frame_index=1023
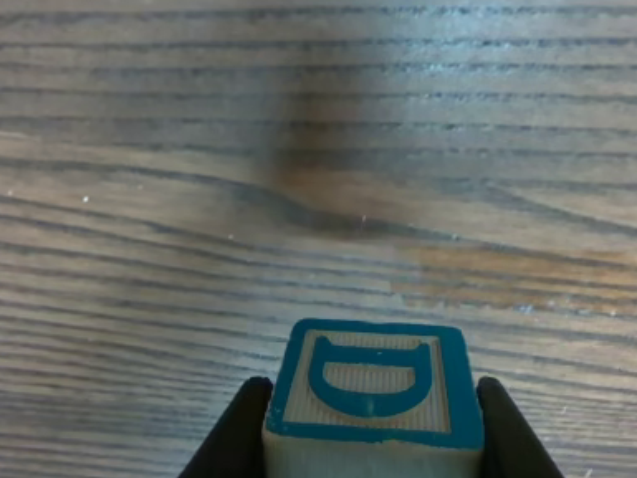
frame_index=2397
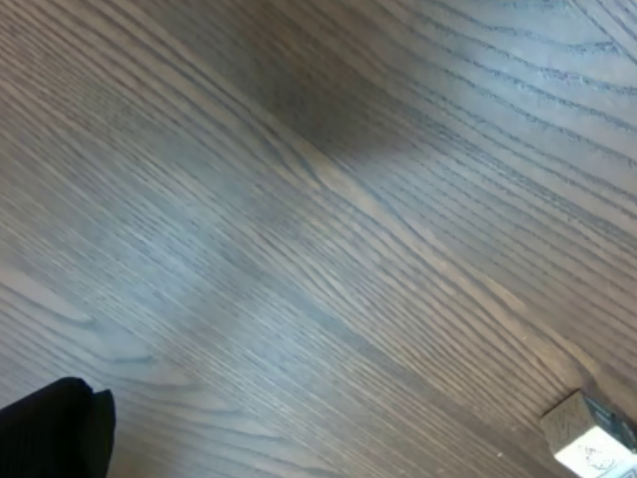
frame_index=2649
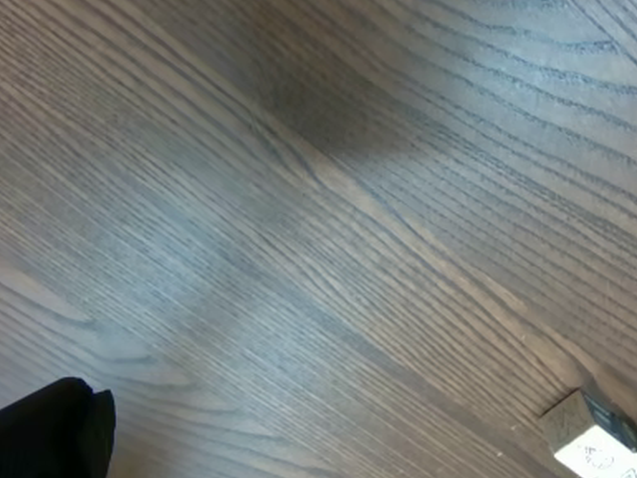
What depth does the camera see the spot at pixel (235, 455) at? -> 35.0cm
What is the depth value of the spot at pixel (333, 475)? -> 34.9cm
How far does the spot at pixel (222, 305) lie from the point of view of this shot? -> 30.3cm
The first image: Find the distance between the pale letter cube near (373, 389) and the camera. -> 8.2cm
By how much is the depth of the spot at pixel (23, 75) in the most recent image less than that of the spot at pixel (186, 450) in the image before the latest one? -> 9.3cm
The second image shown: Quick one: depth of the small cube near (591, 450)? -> 28.0cm
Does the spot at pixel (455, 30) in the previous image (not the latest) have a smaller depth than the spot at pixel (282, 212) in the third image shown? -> yep
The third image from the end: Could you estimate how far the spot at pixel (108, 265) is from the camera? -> 14.6cm
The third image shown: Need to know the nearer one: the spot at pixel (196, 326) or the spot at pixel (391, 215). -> the spot at pixel (391, 215)
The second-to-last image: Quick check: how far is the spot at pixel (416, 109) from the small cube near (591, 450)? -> 20.3cm
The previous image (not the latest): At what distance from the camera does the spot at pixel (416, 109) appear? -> 24.6cm
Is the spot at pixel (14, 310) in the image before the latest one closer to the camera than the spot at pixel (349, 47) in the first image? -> nope
